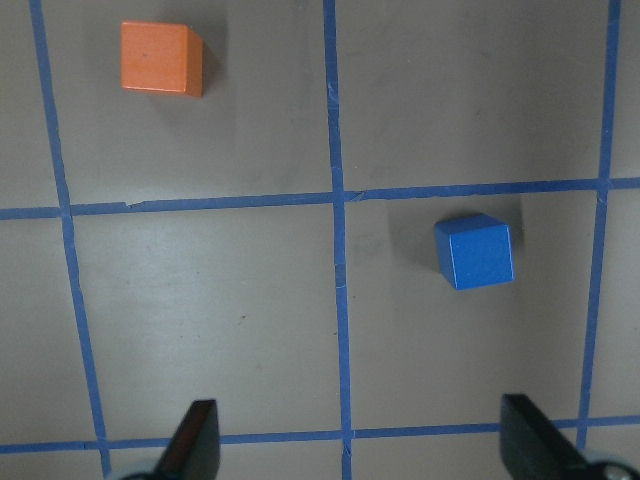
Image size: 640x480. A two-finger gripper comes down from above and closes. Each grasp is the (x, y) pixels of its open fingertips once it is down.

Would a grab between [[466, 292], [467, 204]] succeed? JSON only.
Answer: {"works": true}

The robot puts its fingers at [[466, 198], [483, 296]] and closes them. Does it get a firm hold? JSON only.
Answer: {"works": true}

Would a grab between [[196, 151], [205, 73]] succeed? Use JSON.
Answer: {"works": false, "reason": "finger_hits_object"}

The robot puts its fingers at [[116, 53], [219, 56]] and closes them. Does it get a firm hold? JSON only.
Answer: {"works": true}

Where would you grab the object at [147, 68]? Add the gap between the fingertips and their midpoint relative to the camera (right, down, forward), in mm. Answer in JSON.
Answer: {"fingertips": [[155, 11], [181, 115]], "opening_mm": 81, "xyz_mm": [-127, -139, 373]}

